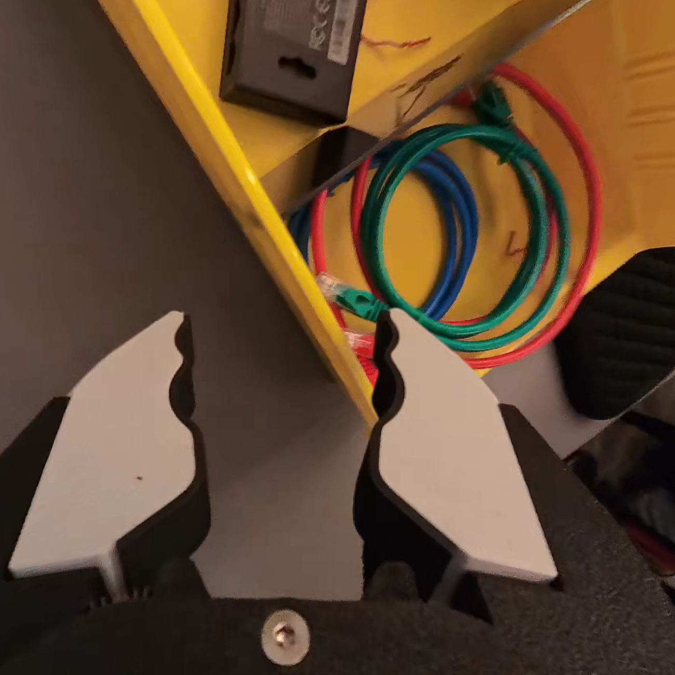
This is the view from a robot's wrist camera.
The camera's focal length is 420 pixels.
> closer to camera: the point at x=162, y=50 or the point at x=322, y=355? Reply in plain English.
I'd say the point at x=162, y=50.
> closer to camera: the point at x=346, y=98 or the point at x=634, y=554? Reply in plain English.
I'd say the point at x=634, y=554.
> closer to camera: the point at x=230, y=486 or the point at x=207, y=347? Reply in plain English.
I'd say the point at x=207, y=347.
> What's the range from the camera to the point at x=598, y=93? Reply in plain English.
Estimated at 23.4cm.
